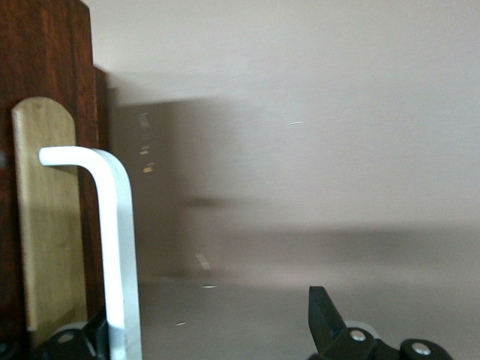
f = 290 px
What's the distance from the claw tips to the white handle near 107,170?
about 95 millimeters

